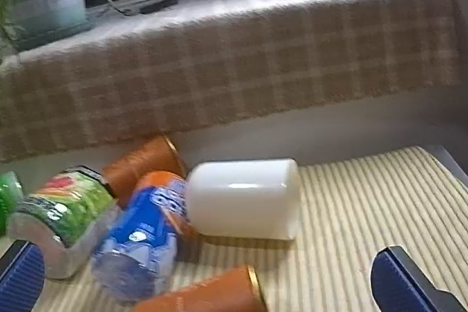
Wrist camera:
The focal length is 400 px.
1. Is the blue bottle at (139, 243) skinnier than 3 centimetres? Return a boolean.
false
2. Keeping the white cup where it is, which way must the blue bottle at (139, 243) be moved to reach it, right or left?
right
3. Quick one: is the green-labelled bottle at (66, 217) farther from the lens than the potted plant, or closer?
closer
